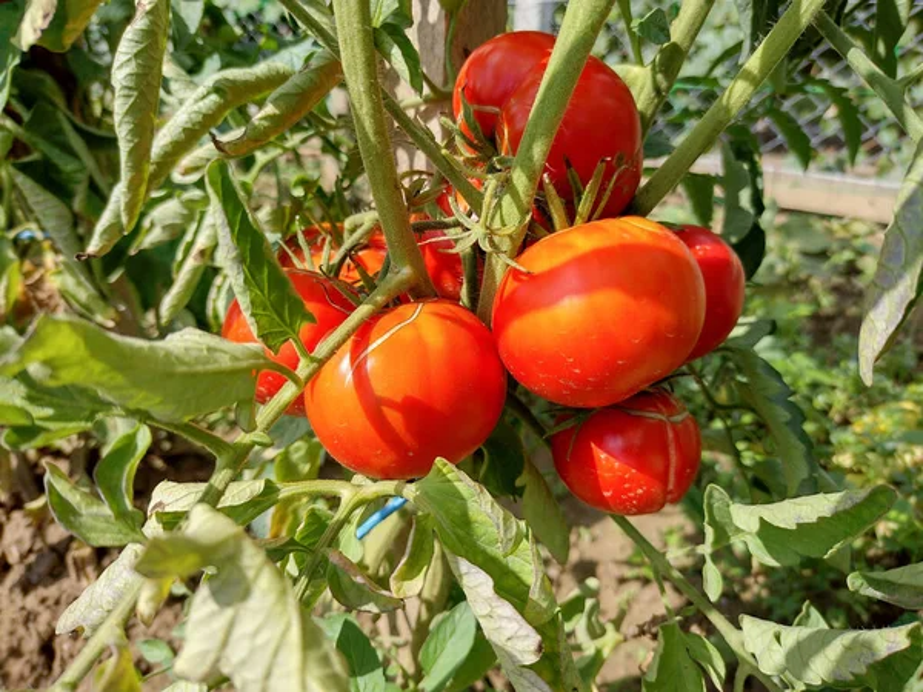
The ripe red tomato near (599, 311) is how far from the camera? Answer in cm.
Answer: 44.0 centimetres.
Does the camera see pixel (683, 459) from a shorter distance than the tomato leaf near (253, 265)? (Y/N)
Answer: N.
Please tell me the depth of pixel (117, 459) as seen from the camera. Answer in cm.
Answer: 42.1 centimetres.
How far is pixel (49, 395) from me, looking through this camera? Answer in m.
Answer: 0.401 metres.
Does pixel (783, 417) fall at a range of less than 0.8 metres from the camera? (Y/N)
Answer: Y.
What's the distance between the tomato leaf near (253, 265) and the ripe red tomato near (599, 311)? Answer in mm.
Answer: 126 millimetres.
